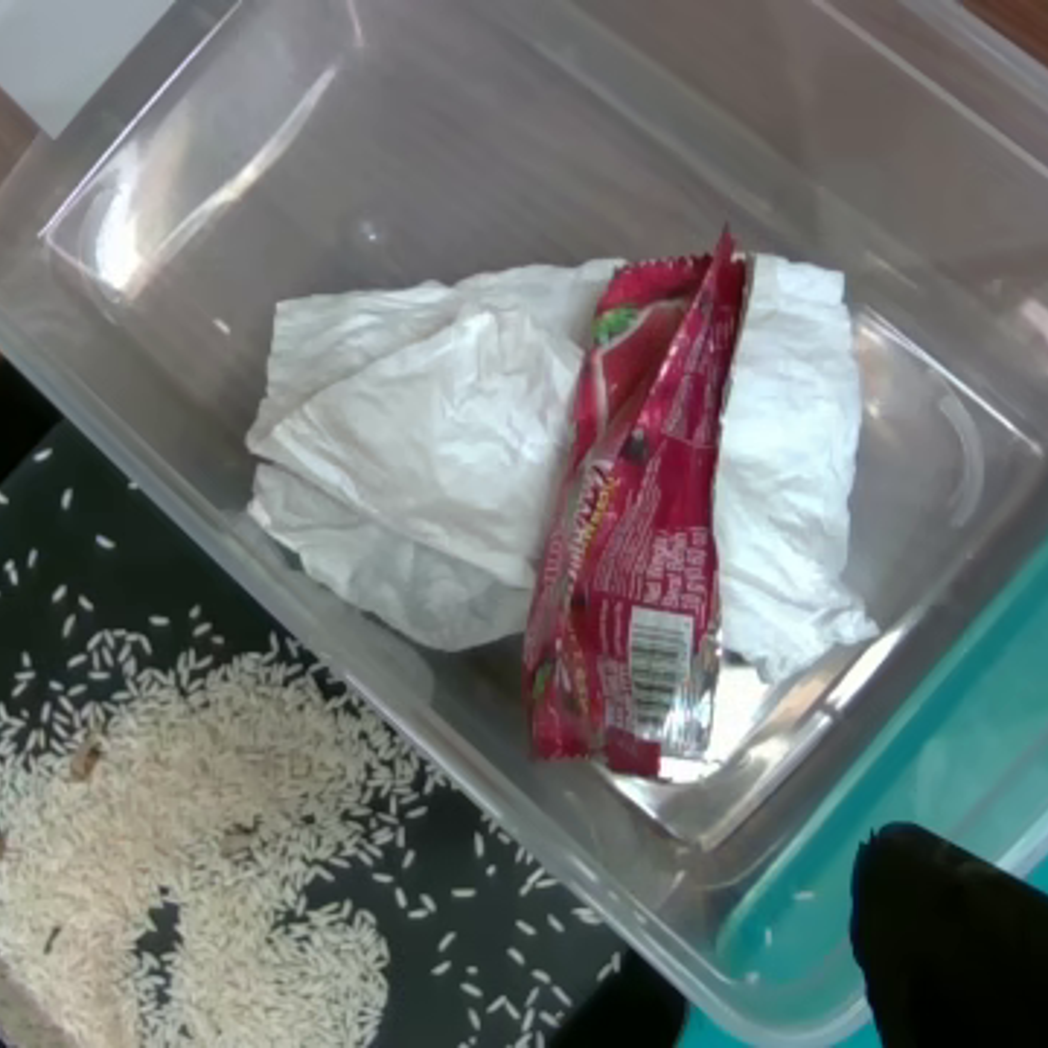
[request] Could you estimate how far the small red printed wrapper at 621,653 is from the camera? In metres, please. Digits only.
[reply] 0.239
